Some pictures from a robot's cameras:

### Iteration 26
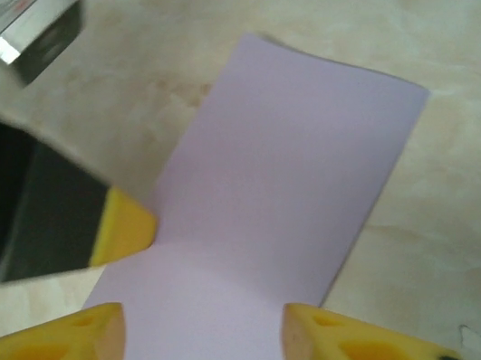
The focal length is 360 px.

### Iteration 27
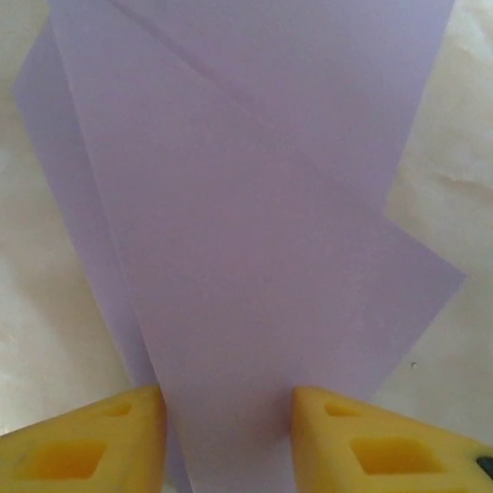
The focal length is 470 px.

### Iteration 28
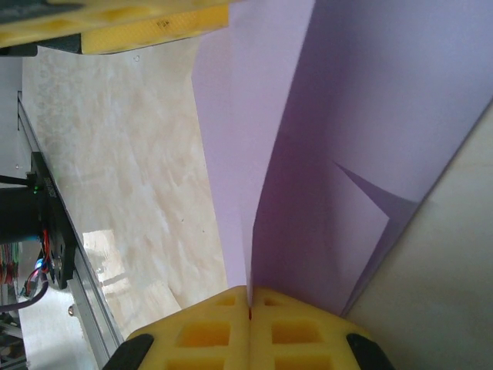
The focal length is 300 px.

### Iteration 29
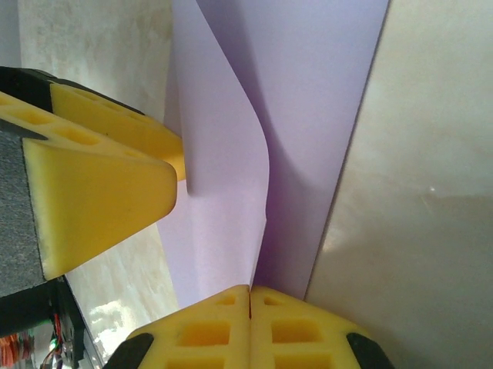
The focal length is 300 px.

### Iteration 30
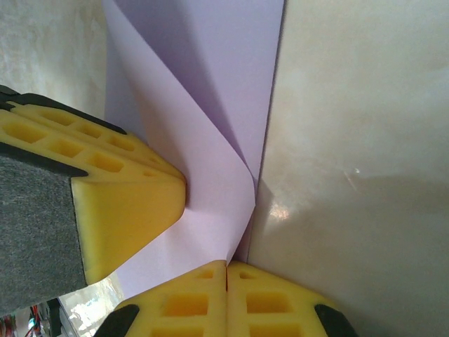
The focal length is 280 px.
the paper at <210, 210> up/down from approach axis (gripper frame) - Up: 1.8 centimetres
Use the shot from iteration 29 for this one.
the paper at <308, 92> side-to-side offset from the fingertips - Right: 1.6 centimetres
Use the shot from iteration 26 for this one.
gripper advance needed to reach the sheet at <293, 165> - 10.0 centimetres
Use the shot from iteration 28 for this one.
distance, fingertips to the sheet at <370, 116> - 6.4 centimetres
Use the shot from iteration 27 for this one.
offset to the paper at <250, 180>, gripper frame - Right: 0.6 centimetres; up: 3.1 centimetres; forward: 4.7 centimetres
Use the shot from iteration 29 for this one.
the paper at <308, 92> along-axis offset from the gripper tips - 1.7 centimetres
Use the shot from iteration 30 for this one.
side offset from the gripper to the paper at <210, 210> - Left: 0.5 centimetres
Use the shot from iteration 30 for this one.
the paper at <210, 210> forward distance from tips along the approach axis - 1.2 centimetres
